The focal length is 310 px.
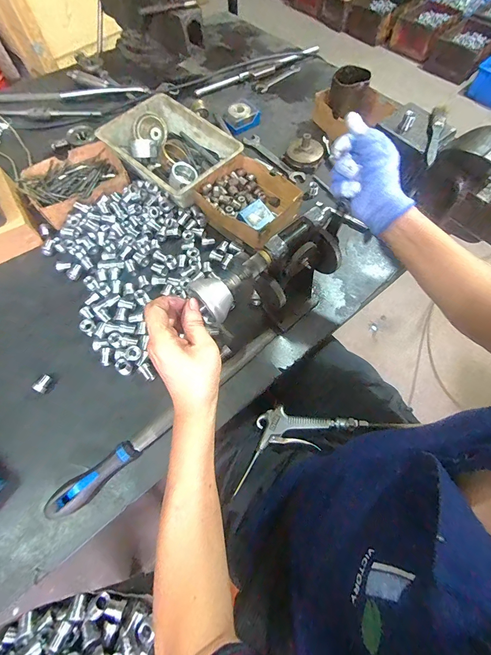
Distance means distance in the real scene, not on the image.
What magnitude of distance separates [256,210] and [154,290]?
228 mm

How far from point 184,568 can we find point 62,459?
0.815 feet

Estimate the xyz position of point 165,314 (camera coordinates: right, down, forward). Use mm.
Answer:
(-76, -13, 299)

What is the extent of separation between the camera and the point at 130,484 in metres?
0.420

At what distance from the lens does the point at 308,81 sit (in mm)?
776

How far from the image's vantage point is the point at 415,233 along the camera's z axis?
0.377 meters

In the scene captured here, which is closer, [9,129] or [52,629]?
[52,629]

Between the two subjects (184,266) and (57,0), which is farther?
(57,0)

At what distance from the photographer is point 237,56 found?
2.871 ft

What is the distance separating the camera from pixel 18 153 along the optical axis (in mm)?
682

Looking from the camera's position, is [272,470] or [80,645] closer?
[80,645]

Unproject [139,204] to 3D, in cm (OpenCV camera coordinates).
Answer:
(-19.7, -22.9, 57.5)

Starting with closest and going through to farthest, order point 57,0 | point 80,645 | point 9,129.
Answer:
point 80,645, point 9,129, point 57,0

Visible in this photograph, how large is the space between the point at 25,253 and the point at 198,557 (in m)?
0.562

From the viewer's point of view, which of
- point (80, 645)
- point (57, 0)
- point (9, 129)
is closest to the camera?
point (80, 645)

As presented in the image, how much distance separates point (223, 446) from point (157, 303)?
1.148ft

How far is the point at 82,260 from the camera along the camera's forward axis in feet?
1.783

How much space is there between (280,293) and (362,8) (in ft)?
8.888

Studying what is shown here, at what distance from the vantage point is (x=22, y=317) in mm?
520

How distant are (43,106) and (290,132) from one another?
581mm

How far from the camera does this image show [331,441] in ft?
1.693

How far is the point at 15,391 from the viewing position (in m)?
0.469

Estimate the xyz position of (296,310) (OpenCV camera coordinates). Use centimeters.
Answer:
(8.2, -2.9, 50.7)
